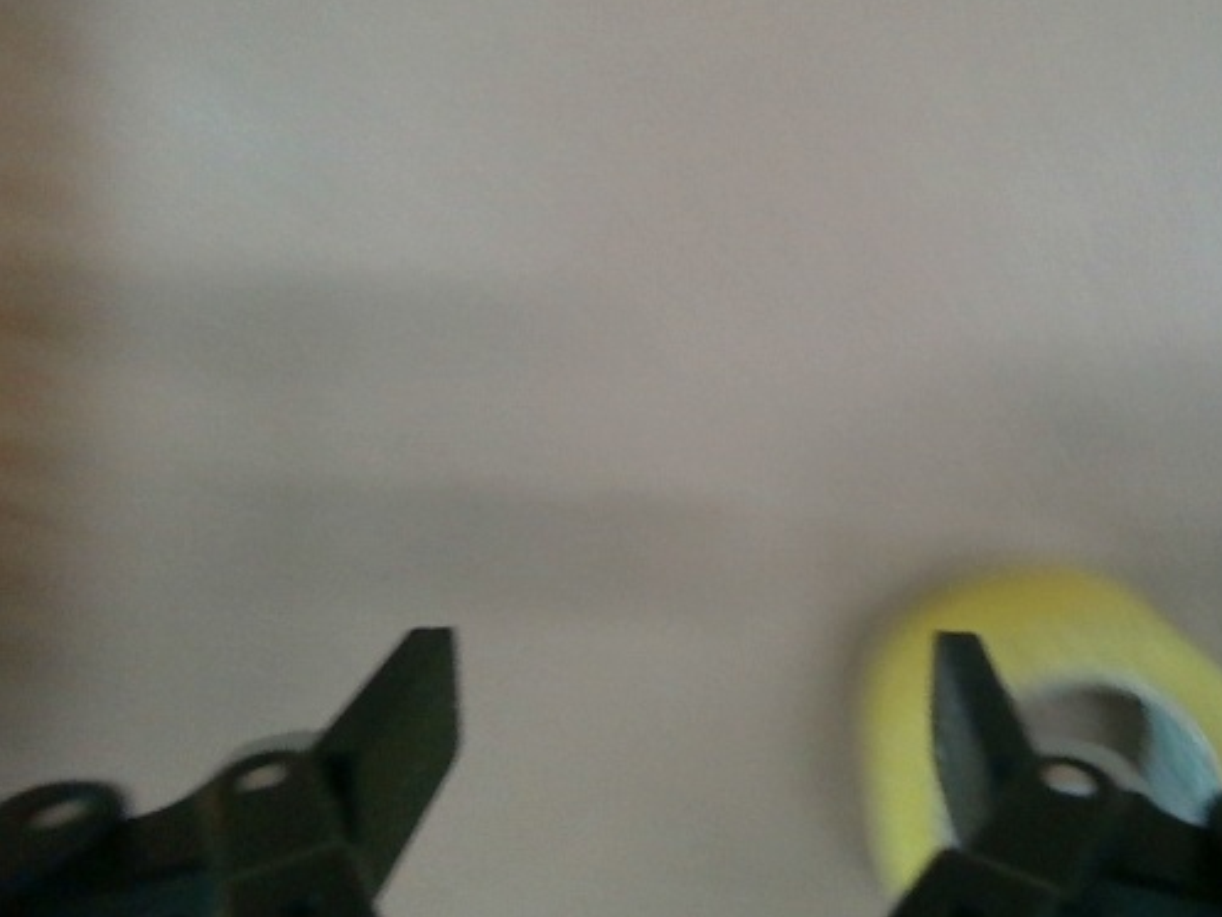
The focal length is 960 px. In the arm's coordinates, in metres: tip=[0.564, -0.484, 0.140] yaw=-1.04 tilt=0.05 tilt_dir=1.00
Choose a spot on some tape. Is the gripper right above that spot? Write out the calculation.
Tape: pixel (1070, 606)
Where the gripper would land: (730, 520)
Offset right in the image ≈ 0.100 m
Offset up in the image ≈ -0.023 m
Image right, in the arm's axes = (cos(yaw), sin(yaw)) = (cos(-1.04), sin(-1.04)) = (0.506, -0.862)
Image up, in the arm's axes = (-sin(yaw), cos(yaw)) = (0.862, 0.506)
Move = offset right × image right + offset up × image up = 0.100 × (0.506, -0.862) + (-0.023) × (0.862, 0.506) = (0.031, -0.098) m
Target = tip + move = (0.564, -0.484) + (0.031, -0.098) = (0.595, -0.582) m
Length of the move = √(0.031² + (-0.098)²) = 0.103 m
Lined up (within 0.02 m)? 0.103 ≥ 0.02, so no
